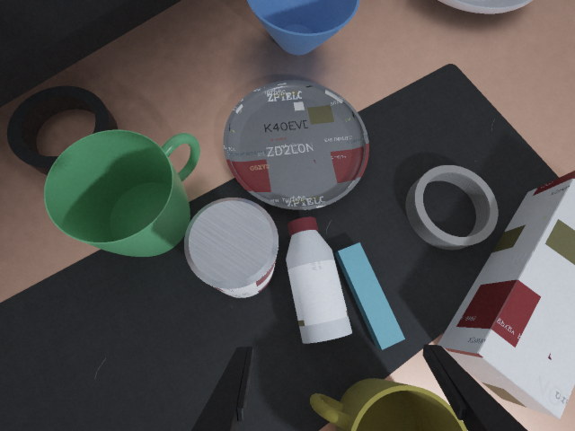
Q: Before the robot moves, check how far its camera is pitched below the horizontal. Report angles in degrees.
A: 72 deg.
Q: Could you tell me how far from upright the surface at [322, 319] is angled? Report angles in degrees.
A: 78 deg.
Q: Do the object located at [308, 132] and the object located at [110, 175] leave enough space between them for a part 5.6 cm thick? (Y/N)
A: N.
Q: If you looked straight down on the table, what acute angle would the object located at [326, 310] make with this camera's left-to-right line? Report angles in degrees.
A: 79 deg.
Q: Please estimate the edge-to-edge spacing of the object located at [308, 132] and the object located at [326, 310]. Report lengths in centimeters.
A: 1.5 cm.
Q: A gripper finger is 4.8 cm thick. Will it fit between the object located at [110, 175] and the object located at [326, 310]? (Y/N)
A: Y.
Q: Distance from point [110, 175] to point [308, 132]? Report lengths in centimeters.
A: 22.4 cm.
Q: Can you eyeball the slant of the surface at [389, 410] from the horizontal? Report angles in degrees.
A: 0 deg.
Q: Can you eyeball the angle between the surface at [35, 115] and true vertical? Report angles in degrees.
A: 0 deg.
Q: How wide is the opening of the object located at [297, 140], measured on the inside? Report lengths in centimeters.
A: 16.4 cm.
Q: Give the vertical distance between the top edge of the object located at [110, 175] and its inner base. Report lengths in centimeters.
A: 9.3 cm.
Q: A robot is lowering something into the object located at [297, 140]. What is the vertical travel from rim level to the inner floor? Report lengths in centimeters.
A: 1.0 cm.
